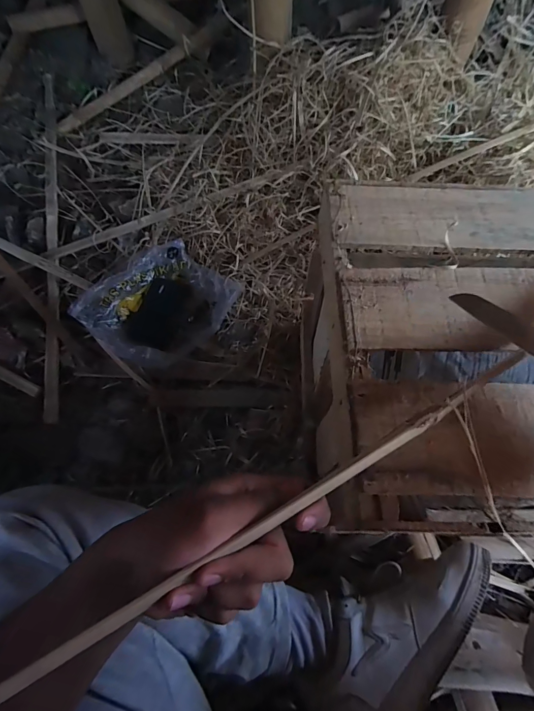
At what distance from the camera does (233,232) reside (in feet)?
2.533

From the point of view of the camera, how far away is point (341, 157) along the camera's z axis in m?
0.732

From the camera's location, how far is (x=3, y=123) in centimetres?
91.4

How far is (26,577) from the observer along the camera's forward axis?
365 mm

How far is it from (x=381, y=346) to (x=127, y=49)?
1.193 m

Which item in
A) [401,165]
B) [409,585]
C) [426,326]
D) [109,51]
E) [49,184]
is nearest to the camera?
[426,326]

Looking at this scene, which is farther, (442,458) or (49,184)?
(49,184)

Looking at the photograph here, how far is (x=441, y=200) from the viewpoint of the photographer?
15.85 inches

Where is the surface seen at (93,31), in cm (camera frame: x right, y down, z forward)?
(-45.6, -85.4, 94.7)

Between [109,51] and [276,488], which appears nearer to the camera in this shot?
[276,488]

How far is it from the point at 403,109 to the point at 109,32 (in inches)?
31.05

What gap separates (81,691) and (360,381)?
1.122 feet

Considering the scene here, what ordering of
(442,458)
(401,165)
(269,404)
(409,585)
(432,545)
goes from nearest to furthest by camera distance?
(442,458), (409,585), (432,545), (269,404), (401,165)

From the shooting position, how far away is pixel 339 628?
422mm

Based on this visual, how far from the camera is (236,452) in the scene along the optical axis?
2.138ft

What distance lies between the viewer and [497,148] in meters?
0.753

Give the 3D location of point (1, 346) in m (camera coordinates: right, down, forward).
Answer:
(-0.526, -0.018, 0.711)

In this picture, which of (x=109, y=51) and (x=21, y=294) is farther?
(x=109, y=51)

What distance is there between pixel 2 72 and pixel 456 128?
1.125m

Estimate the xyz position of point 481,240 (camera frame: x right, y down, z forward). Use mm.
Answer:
(224, -120, 376)

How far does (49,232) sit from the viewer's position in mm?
812

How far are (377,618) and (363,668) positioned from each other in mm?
50

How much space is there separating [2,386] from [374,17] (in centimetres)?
131.8
